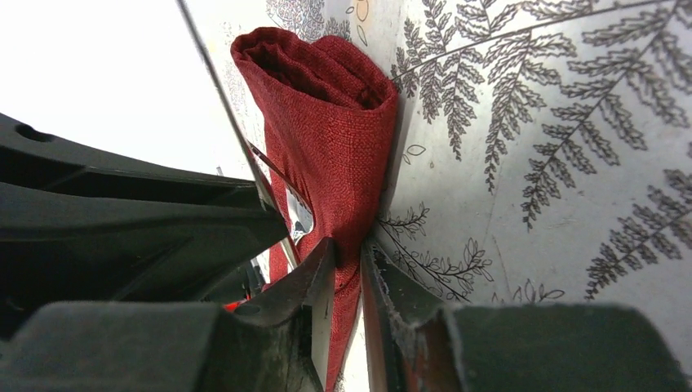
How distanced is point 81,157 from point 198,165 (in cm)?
67.6

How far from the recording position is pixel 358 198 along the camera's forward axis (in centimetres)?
12.3

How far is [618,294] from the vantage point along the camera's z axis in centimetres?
6.4

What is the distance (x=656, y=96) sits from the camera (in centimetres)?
5.3

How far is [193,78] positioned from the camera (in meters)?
0.65

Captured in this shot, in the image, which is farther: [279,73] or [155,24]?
[155,24]

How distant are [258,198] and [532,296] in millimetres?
101

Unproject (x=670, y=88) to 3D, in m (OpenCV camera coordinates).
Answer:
(0.047, -0.016, 0.051)

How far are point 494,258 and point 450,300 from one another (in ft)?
0.09

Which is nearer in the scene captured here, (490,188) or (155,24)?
(490,188)

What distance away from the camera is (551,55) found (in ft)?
0.22

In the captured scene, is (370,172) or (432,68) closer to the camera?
(432,68)

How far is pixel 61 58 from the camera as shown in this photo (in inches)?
21.83

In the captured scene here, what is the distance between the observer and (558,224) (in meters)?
0.07

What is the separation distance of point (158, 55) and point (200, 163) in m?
0.22

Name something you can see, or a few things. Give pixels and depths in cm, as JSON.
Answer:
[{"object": "case", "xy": [327, 122], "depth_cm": 11.3}]

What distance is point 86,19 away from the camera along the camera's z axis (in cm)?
54.6

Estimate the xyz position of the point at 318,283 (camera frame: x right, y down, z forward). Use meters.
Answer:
(-0.008, 0.023, 0.097)
